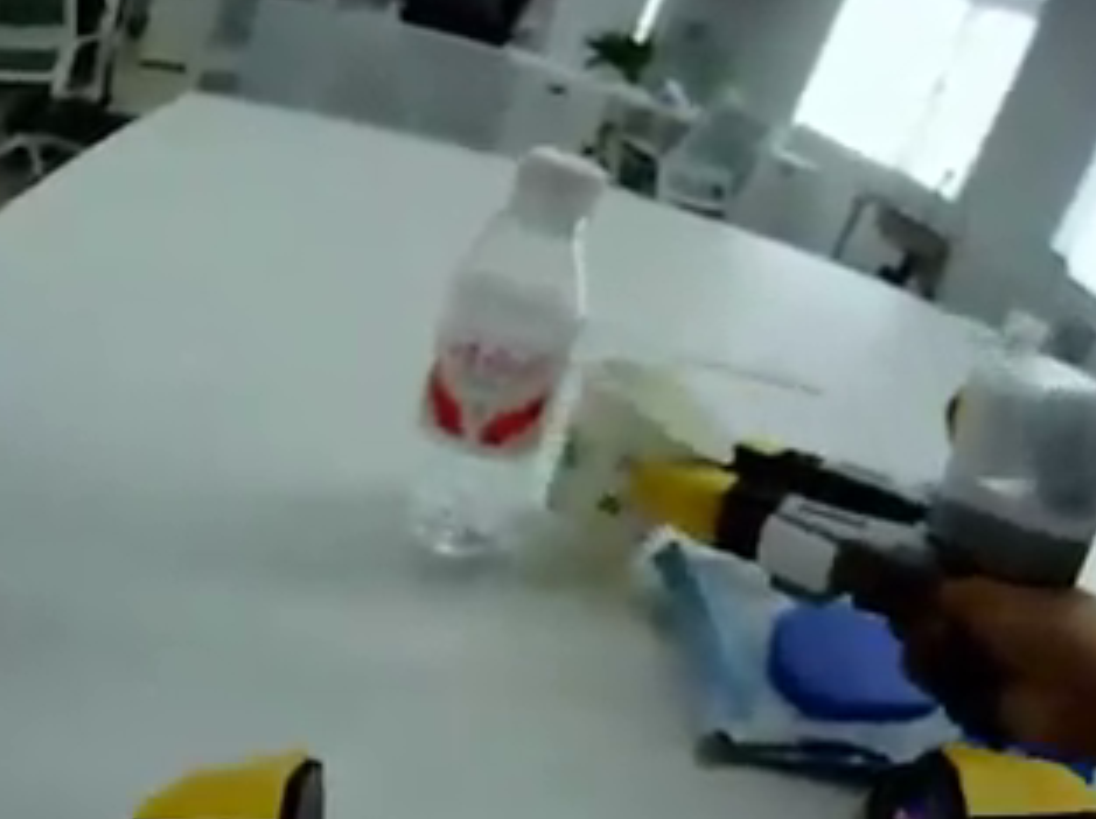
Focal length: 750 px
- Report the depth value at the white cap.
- 9.9 in
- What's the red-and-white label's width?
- 1.9 in
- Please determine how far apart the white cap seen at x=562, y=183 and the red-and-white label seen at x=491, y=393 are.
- 3.3 in
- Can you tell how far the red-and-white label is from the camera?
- 11.0 in
